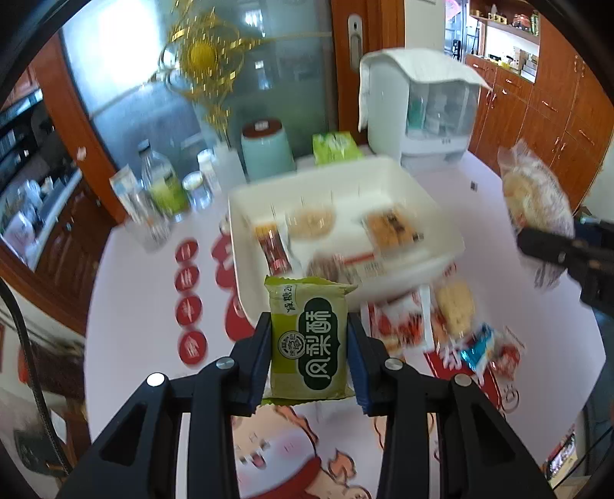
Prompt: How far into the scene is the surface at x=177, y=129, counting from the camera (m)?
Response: 0.435 meters, roughly.

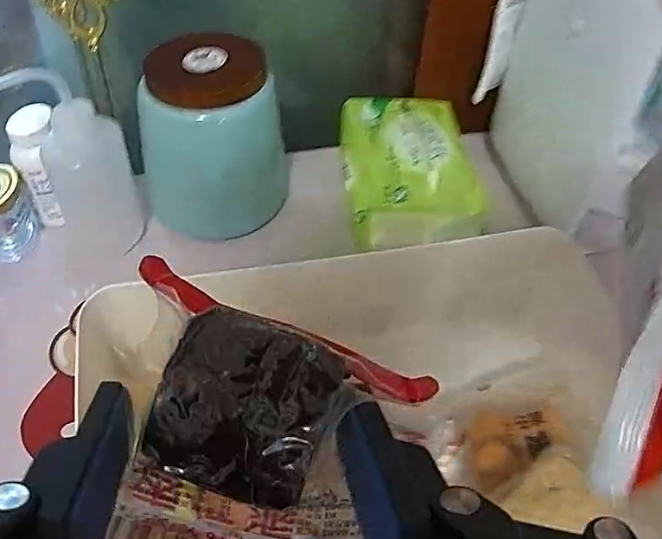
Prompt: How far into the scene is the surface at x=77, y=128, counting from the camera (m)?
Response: 0.313 meters, roughly.

